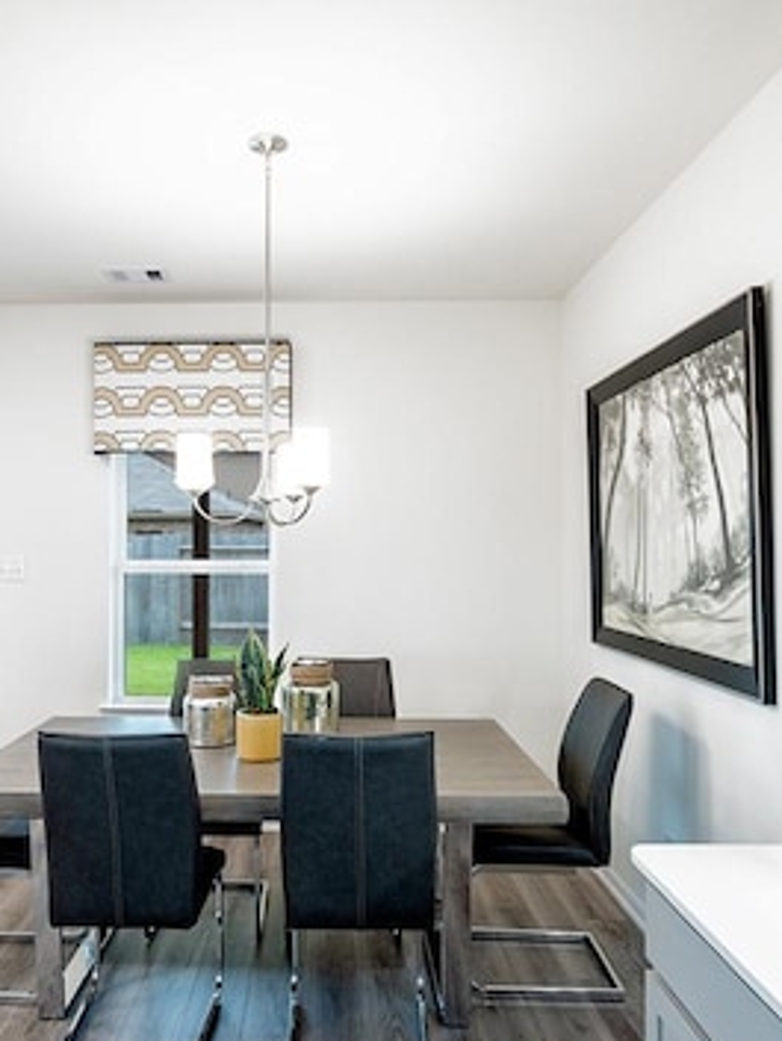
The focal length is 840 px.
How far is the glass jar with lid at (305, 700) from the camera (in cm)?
284.2
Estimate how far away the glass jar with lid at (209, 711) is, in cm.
290.1
